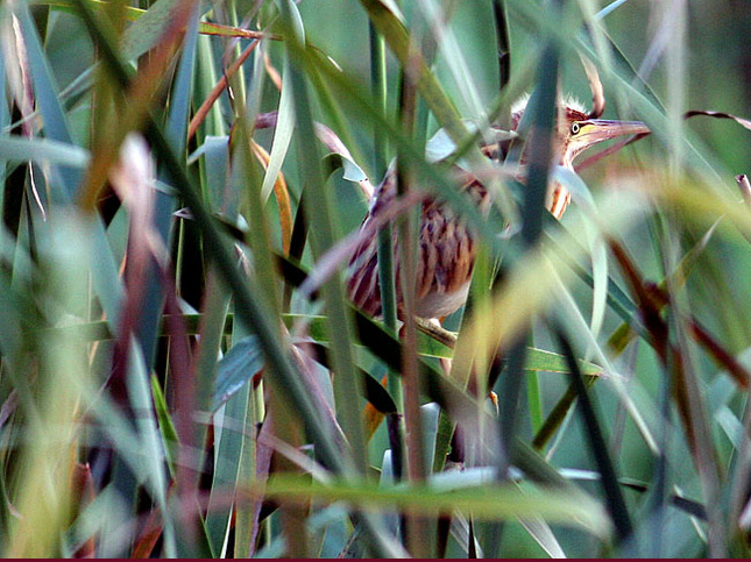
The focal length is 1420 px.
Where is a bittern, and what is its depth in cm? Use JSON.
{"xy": [454, 233], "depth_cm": 94.7}
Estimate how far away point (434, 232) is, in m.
0.949
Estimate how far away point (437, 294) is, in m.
0.943
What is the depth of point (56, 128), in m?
0.627
